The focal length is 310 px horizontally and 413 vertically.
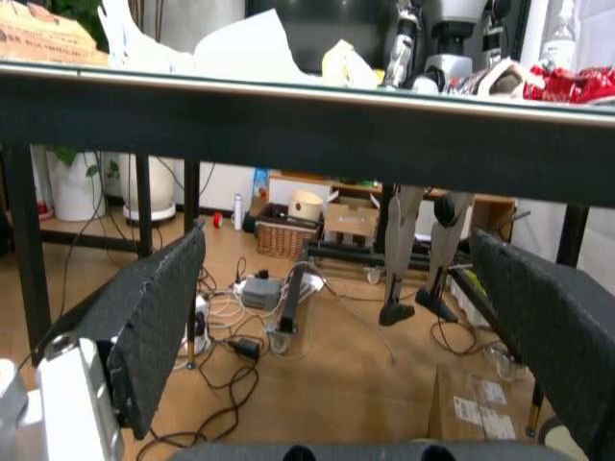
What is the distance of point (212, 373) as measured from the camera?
4.059ft

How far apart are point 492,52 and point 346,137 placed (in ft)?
3.781

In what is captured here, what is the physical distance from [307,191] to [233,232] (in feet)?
2.212

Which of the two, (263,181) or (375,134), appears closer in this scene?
(375,134)

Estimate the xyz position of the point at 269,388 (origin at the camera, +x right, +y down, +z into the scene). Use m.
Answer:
(-0.145, 0.448, 1.199)

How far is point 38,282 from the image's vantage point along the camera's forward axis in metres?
1.115

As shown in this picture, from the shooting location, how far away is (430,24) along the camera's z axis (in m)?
1.082

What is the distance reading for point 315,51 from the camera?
7.839 ft

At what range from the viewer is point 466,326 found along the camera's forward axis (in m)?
1.699

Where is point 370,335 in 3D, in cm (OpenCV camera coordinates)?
(31.5, 38.2, 155.1)

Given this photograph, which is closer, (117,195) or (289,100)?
(289,100)

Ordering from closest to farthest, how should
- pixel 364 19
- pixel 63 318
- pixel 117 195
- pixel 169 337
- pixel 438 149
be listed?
pixel 169 337
pixel 438 149
pixel 63 318
pixel 364 19
pixel 117 195

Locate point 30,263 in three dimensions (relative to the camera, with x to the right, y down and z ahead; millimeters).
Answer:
(-970, 80, 1077)

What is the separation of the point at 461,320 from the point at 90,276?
6.954 ft

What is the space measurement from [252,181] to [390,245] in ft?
5.805

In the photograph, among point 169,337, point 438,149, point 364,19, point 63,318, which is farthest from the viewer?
point 364,19

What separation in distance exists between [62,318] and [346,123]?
1.520 m

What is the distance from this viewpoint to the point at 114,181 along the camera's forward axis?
282.4cm

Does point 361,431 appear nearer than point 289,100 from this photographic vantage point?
No

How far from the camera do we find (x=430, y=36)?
1124 millimetres

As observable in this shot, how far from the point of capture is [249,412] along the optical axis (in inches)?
43.25

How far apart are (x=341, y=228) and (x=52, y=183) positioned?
2.273 metres

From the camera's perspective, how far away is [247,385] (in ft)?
3.944
